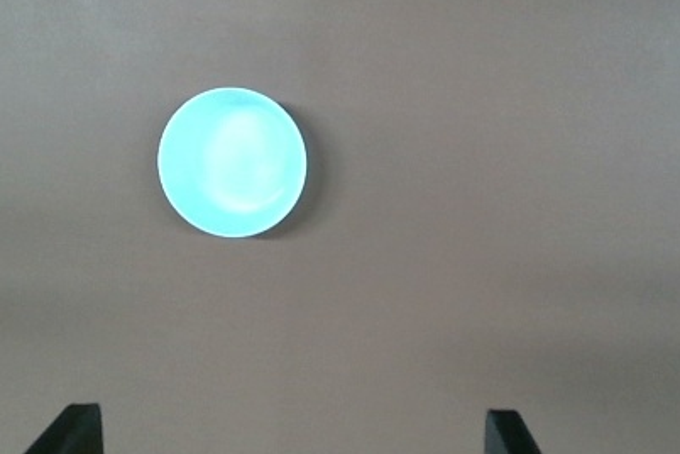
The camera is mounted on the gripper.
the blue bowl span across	12 centimetres
